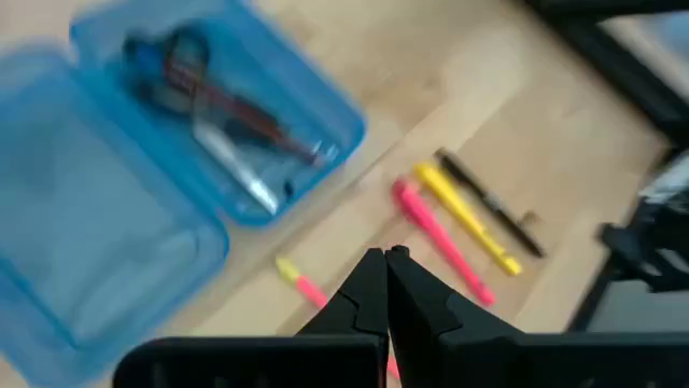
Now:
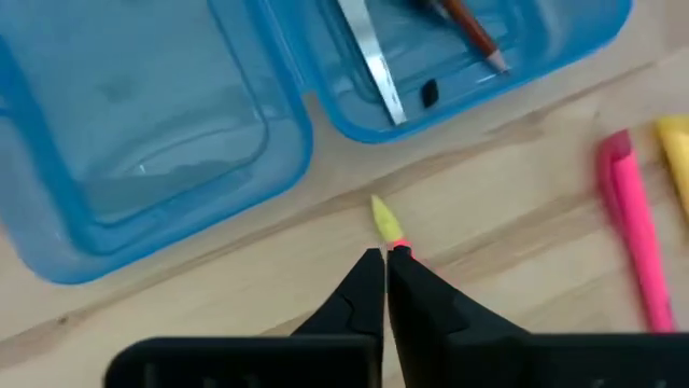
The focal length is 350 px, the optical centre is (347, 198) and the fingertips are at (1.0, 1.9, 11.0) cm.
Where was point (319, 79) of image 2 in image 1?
[220, 200]
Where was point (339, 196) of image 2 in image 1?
[252, 270]
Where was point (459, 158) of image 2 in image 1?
[319, 219]
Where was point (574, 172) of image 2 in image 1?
[385, 206]
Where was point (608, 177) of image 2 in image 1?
[404, 201]
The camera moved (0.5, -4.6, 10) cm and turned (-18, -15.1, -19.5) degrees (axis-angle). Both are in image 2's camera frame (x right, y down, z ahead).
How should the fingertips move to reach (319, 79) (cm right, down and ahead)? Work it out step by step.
In image 1: (220, 200)
Lens distortion: small
Corrected for the turn = (220, 200) rotated by (18, 15.1, 19.5) degrees = (337, 63)
Parallax in x = 337 − 319 = 18 px
Pixels from centre = 337 − 347 = -10 px
Depth = (focal length × move right − pixels from centre × move ahead) ÷ parallax = (350 × 0.5 − (-10) × 10) ÷ 18 = (175 − (-100)) ÷ 18 = 275 ÷ 18 = 15.3 cm
Right of the camera = (x − centre x) × depth ÷ focal length = (319 − 347) × 15.3 ÷ 350 = -1.2 cm
Down from the camera = (y − centre y) × depth ÷ focal length = (79 − 198) × 15.3 ÷ 350 = -5.2 cm
From the fingertips = (right, down, depth) − fingertips = (-1.2, -5.2, 15.3) − (1.0, 1.9, 11.0) = (-2.2, -7.1, 4.3) cm
Between the fingers? no
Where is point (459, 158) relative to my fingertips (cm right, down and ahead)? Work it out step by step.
In image 1: (319, 219)
Lens distortion: small
Corrected for the turn = (319, 219) rotated by (18, 15.1, 19.5) degrees = (425, 113)
Parallax in y = 113 − 158 = -45 px
Pixels from centre = 113 − 198 = -85 px
Depth = (focal length × move down − pixels from centre × move ahead) ÷ parallax = (350 × (-4.6) − (-85) × 10) ÷ (-45) = (-1610 − (-850)) ÷ (-45) = -760 ÷ (-45) = 16.9 cm
Right of the camera = (x − centre x) × depth ÷ focal length = (459 − 347) × 16.9 ÷ 350 = 5.4 cm
Down from the camera = (y − centre y) × depth ÷ focal length = (158 − 198) × 16.9 ÷ 350 = -1.9 cm
From the fingertips = (right, down, depth) − fingertips = (5.4, -1.9, 16.9) − (1.0, 1.9, 11.0) = (4.4, -3.8, 5.9) cm
Between the fingers? no
